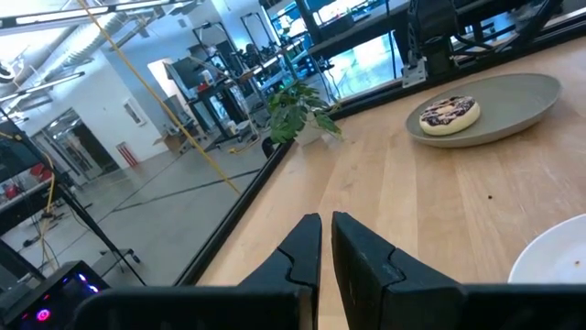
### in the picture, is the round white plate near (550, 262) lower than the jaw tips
yes

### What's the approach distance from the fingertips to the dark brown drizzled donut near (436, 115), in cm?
about 34.9 centimeters

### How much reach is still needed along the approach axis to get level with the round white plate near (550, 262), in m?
about 0.082 meters

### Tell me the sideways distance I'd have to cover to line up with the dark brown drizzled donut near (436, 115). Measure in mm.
201 millimeters to the right

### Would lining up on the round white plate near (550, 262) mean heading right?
yes

